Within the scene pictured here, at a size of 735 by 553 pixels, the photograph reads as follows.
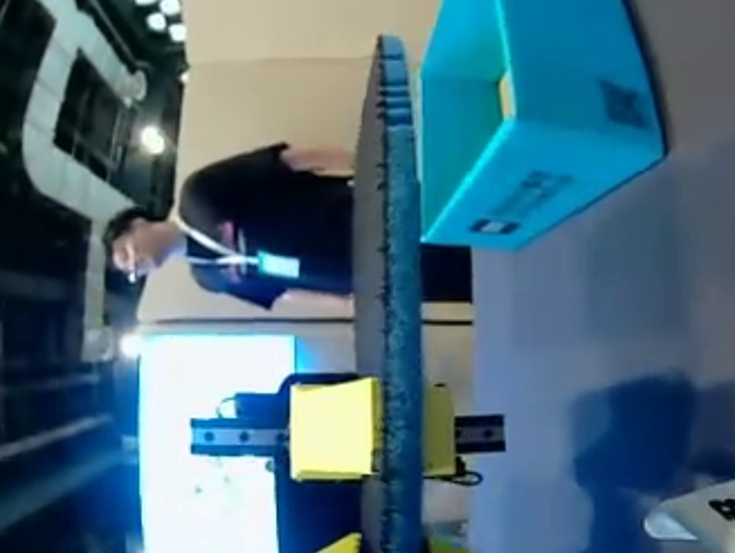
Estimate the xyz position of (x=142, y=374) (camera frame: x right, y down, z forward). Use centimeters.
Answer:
(-91.2, 36.0, 173.1)

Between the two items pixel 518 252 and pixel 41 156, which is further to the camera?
pixel 41 156

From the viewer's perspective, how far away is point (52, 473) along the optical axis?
4.047 m

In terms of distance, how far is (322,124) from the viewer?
232.3 centimetres

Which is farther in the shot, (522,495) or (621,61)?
(522,495)

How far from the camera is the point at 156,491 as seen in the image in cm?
161.6

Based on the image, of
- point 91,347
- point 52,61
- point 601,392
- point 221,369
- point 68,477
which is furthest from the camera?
point 91,347

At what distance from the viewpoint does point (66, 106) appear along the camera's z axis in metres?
4.339

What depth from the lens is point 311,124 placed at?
7.609 ft

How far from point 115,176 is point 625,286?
633.8 cm

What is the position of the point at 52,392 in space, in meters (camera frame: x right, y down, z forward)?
(-3.499, 1.094, 4.282)

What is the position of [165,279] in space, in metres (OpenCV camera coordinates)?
(-0.898, -0.012, 1.980)

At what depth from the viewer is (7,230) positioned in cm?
369.0

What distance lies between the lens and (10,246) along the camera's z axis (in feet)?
12.249

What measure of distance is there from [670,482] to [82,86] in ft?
20.033

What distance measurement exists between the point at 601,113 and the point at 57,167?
18.133 ft

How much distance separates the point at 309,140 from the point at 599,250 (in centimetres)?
205.1

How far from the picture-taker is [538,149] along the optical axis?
36.0 cm

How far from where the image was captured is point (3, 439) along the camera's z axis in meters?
3.440

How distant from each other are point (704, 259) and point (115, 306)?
244.05 inches

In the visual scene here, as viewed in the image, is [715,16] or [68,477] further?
[68,477]

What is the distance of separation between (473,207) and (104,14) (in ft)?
20.358

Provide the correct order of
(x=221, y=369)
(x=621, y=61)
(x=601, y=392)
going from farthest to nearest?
(x=221, y=369) > (x=601, y=392) > (x=621, y=61)
